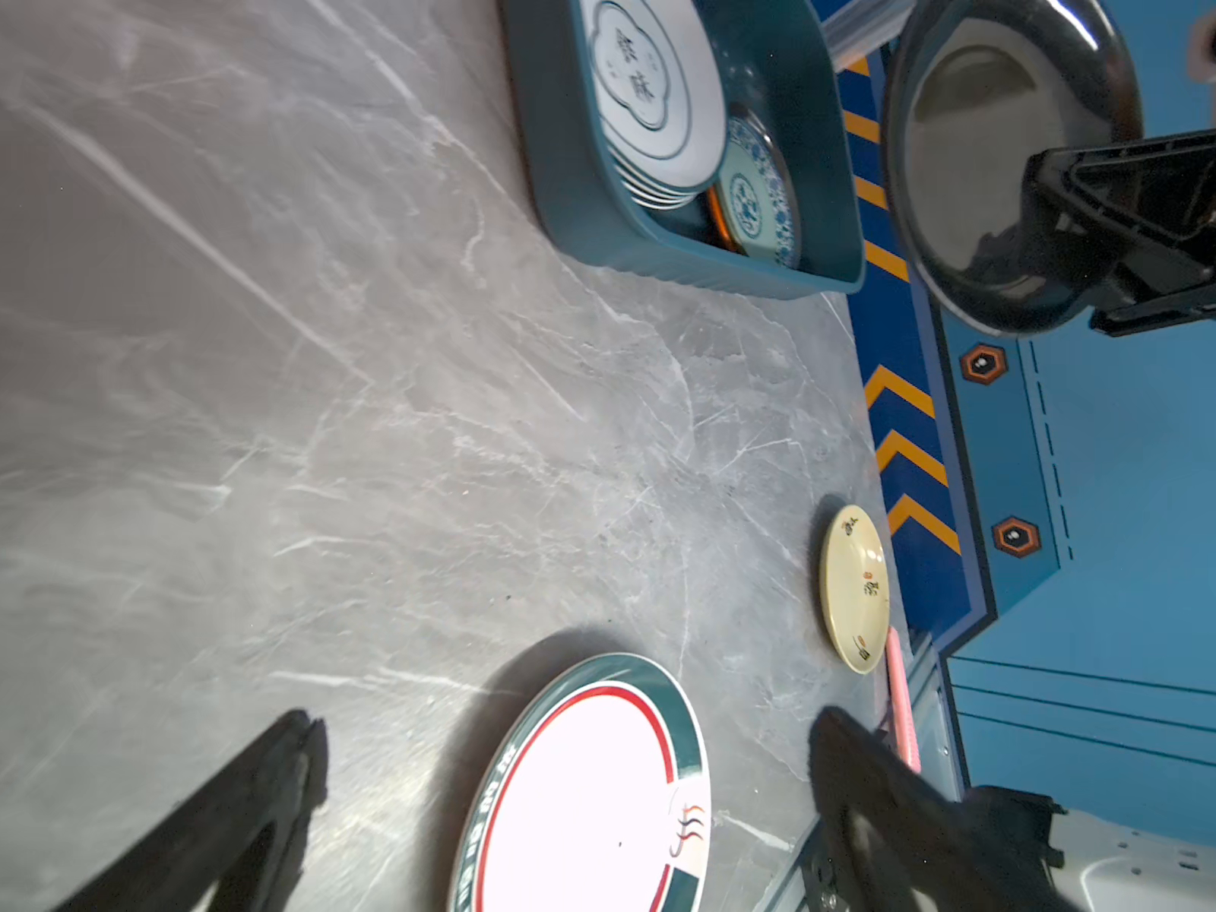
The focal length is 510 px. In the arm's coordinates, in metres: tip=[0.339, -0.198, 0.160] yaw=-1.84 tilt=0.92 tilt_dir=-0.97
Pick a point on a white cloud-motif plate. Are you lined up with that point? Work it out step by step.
White cloud-motif plate: pixel (586, 834)
Where the gripper would land if lowered vertically: (320, 643)
Gap right in the picture ≈ 0.146 m
Gap up in the picture ≈ -0.108 m
Picture right, in the arm's axes = (cos(yaw), sin(yaw)) = (cos(-1.84), sin(-1.84)) = (-0.266, -0.964)
Picture up, in the arm's axes = (-sin(yaw), cos(yaw)) = (0.964, -0.266)
Move = gap right · picture right + gap up · picture up = 0.146 · (-0.266, -0.964) + (-0.108) · (0.964, -0.266) = (-0.143, -0.112) m
Target = tip + move = (0.339, -0.198) + (-0.143, -0.112) = (0.196, -0.310) m
Length of the move = √((-0.143)² + (-0.112)²) = 0.182 m
Lined up (within 0.02 m)? 0.182 ≥ 0.02, so no
